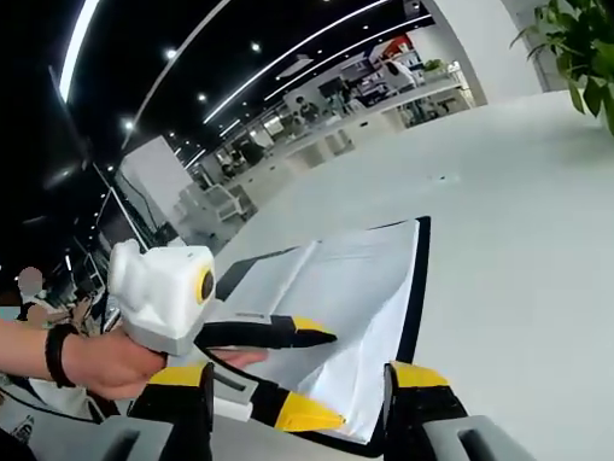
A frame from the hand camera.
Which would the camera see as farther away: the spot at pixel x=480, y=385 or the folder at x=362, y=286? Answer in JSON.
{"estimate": "folder at x=362, y=286"}

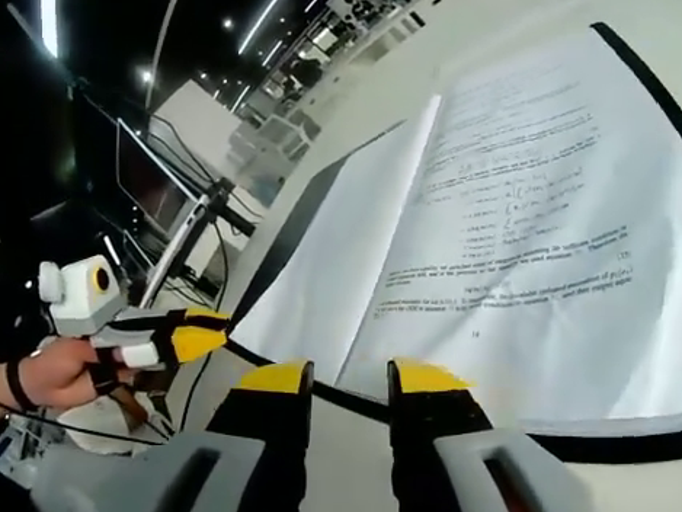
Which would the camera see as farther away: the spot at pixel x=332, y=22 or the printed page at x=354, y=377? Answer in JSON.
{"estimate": "spot at pixel x=332, y=22"}

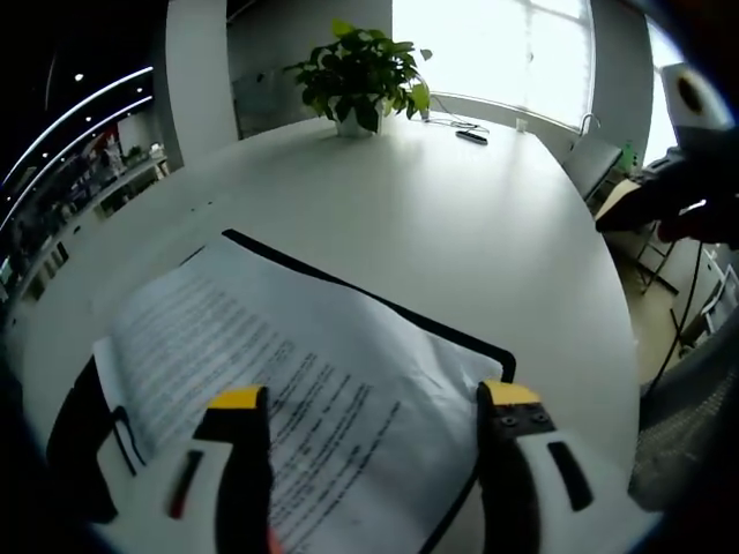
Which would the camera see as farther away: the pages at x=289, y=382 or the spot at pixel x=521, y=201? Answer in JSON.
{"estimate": "spot at pixel x=521, y=201"}

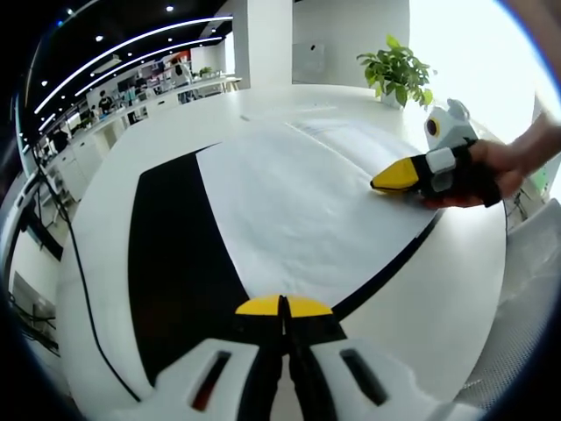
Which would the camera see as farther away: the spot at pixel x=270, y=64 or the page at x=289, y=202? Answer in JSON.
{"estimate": "spot at pixel x=270, y=64"}

